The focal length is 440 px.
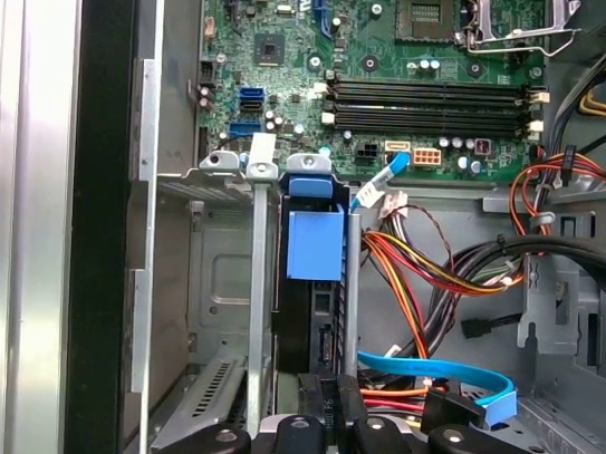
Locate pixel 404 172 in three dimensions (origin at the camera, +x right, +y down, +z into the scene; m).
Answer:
(0.071, -0.038, 0.310)

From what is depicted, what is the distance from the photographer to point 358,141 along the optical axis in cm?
30.7

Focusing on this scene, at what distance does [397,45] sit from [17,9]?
0.282 metres

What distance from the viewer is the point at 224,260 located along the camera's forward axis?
322 mm

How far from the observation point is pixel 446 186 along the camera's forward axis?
31.7 cm

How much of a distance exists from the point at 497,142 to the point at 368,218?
10.5 centimetres

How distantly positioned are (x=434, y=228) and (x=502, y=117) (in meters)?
0.090

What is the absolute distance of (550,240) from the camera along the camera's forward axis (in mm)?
251

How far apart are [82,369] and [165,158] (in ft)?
0.433

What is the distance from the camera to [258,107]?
30.3cm

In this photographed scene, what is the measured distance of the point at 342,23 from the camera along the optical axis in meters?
0.309

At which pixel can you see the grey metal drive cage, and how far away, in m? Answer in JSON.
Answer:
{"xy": [227, 283], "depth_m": 0.322}

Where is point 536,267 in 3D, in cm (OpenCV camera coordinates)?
(14.2, 2.5, 26.7)

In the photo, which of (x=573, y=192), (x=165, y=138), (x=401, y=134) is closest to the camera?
(x=165, y=138)

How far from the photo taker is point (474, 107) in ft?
0.999

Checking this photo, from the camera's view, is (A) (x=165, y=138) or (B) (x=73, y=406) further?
(A) (x=165, y=138)

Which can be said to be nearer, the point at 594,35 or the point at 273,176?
the point at 273,176

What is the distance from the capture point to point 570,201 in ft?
0.883
